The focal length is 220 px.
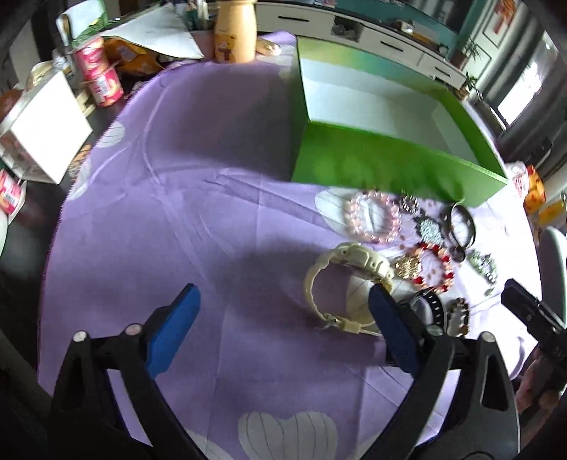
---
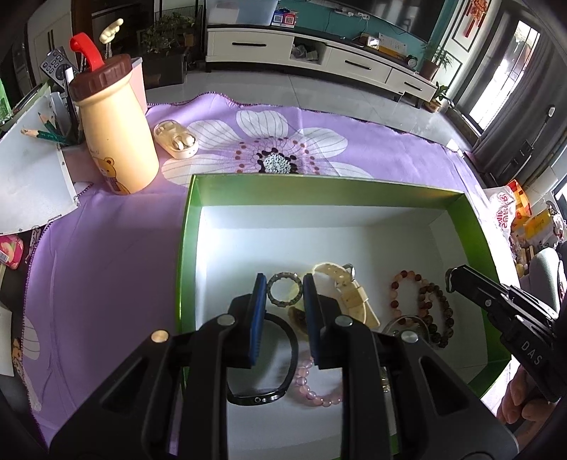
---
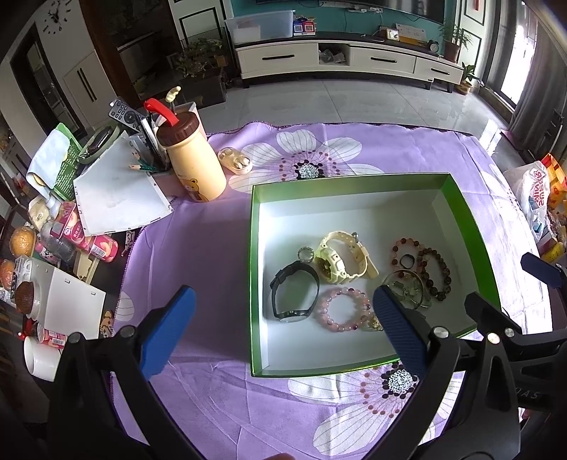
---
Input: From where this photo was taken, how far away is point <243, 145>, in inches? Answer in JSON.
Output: {"value_in": 15.9}
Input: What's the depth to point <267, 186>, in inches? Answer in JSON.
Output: {"value_in": 10.0}
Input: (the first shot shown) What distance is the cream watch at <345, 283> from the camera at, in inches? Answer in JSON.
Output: {"value_in": 6.4}
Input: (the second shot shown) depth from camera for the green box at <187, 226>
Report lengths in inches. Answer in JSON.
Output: {"value_in": 4.5}
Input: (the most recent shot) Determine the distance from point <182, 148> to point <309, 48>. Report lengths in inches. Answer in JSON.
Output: {"value_in": 60.8}
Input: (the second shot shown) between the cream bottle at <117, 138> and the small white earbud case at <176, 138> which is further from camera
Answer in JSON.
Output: {"value": "small white earbud case"}
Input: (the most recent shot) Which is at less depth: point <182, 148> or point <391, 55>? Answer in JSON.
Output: {"value": "point <182, 148>"}
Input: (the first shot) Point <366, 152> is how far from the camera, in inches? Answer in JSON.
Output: {"value_in": 6.0}
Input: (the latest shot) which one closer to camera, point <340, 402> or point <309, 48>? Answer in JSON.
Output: {"value": "point <340, 402>"}
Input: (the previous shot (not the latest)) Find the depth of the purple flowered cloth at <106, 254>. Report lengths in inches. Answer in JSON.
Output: {"value_in": 6.1}
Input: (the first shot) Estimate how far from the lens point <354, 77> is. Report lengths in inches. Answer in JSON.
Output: {"value_in": 10.4}
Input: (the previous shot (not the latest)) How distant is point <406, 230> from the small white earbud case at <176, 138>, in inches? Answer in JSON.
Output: {"value_in": 11.6}
